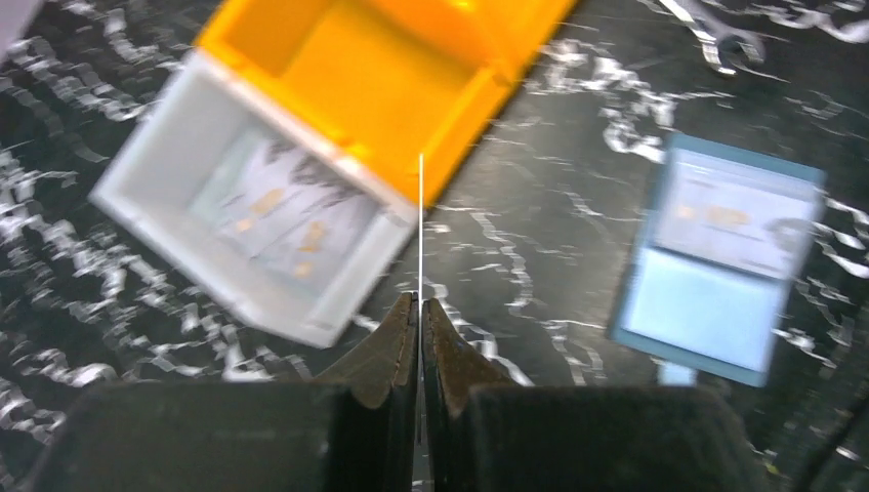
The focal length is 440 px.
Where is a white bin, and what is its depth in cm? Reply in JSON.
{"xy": [285, 238], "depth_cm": 34.9}
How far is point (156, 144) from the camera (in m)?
0.31
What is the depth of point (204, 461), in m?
0.03
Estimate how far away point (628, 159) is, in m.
0.33
